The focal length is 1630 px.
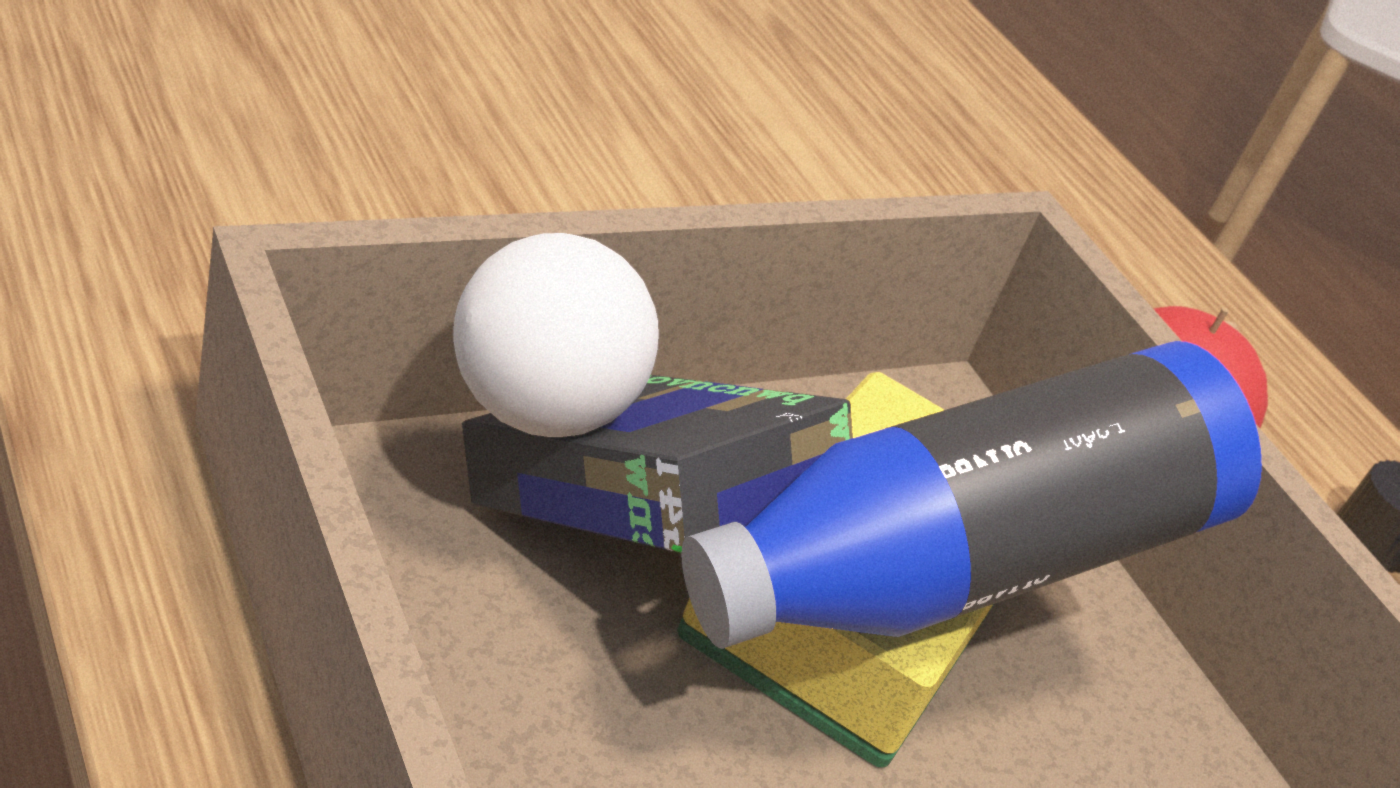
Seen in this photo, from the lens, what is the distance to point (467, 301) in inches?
17.36

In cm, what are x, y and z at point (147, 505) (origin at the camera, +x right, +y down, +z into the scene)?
(-16.0, 3.2, 47.4)

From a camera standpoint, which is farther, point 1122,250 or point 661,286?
point 1122,250

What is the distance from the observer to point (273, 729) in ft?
1.41

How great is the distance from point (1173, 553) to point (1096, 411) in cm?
12.8

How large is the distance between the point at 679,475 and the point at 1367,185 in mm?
2424

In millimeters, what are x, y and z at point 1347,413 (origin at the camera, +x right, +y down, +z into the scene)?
(270, 8, 680)

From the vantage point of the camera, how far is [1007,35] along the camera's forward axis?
2637 millimetres

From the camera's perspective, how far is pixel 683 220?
1.708ft

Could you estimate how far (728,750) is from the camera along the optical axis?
0.46 meters

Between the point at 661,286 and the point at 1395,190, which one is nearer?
the point at 661,286

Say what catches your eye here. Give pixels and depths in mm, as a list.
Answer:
- box [658,460]: 431 mm
- ball [556,335]: 427 mm

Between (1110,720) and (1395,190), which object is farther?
(1395,190)

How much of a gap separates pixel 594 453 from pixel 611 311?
0.137 feet

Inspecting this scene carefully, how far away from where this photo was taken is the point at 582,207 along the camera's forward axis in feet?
2.11

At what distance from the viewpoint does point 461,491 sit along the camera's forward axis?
0.51 m

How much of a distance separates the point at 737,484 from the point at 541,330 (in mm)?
68

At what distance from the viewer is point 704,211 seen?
52.8cm
